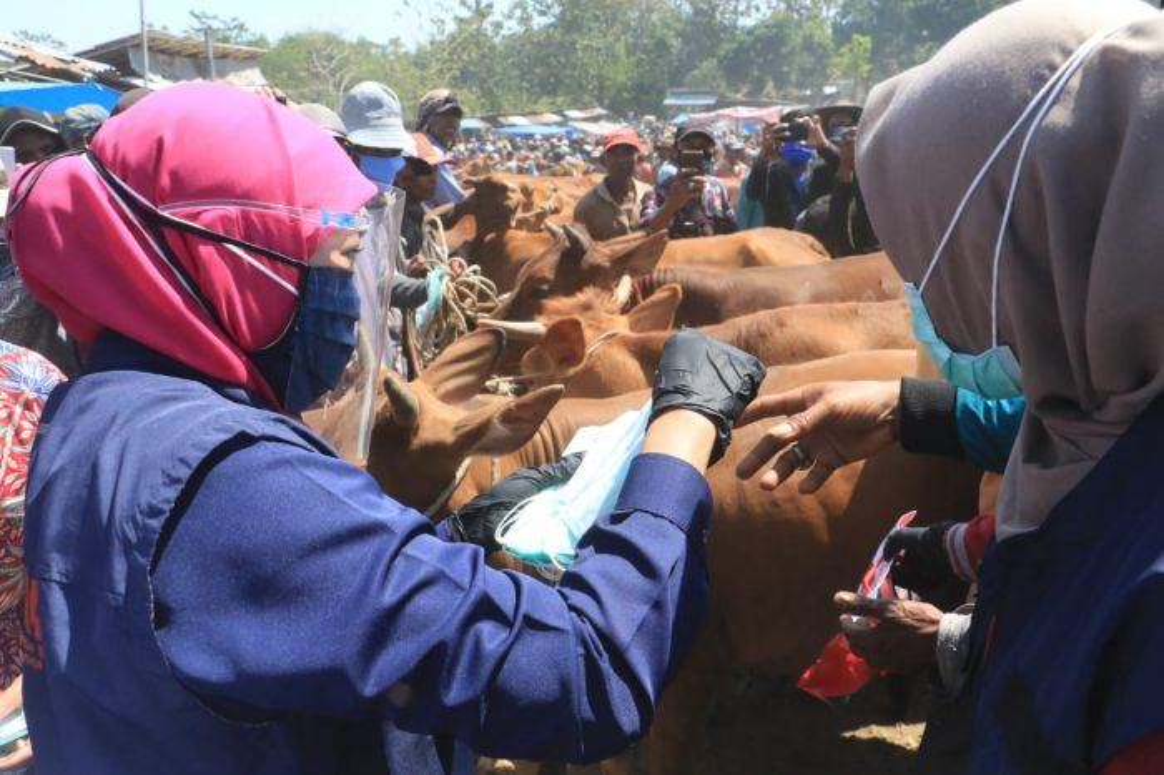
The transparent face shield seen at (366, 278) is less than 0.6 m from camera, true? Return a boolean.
False

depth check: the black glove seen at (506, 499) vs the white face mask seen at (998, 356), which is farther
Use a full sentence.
Of the black glove seen at (506, 499) and the white face mask seen at (998, 356), the more distant from the viewpoint is the black glove.

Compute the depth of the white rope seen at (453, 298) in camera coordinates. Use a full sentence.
In this image, the depth of the white rope seen at (453, 298) is roughly 2.80 m.

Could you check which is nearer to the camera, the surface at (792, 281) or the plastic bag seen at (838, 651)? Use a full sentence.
Measured from the camera, the closer of the surface at (792, 281) and the plastic bag seen at (838, 651) is the plastic bag seen at (838, 651).

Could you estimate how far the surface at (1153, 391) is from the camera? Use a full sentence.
In this image, the depth of the surface at (1153, 391) is roughly 0.98 m.

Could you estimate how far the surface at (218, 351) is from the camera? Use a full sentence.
In this image, the depth of the surface at (218, 351) is roughly 1.15 m.

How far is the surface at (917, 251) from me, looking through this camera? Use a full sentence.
From where the picture was taken, the surface at (917, 251) is about 1.10 m away.

